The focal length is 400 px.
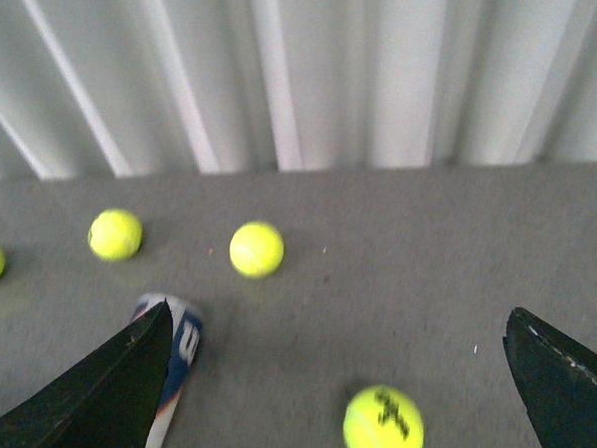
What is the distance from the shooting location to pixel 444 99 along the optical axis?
1.912 feet

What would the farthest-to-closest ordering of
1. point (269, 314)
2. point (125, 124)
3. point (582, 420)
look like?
point (125, 124) → point (269, 314) → point (582, 420)

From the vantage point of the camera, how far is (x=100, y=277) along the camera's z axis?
53.9cm

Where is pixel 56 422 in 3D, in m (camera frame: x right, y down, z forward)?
(-0.038, 0.031, 0.062)

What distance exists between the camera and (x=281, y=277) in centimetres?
50.9

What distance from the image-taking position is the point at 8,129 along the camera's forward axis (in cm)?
62.8

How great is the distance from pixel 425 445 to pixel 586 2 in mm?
529

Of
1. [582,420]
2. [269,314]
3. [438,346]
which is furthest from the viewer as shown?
[269,314]

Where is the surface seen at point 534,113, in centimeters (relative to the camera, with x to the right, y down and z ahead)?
(34.1, -16.1, 57.5)

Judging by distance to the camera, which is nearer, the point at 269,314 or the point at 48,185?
the point at 269,314

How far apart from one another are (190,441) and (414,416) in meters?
0.213

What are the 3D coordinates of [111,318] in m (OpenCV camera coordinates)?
(-0.232, 0.118, 0.492)

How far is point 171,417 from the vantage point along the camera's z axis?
39.9 centimetres

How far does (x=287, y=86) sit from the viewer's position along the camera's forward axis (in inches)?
21.72

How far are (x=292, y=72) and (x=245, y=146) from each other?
0.540ft

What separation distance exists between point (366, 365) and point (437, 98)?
15.05 inches

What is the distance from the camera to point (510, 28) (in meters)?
0.508

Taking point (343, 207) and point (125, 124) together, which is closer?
point (343, 207)

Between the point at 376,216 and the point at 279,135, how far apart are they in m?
0.196

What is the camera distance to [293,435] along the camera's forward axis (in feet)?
1.235

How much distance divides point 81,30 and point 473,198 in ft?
1.912

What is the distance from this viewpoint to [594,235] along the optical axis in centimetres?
50.8

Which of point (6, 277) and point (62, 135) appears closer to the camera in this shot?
point (6, 277)
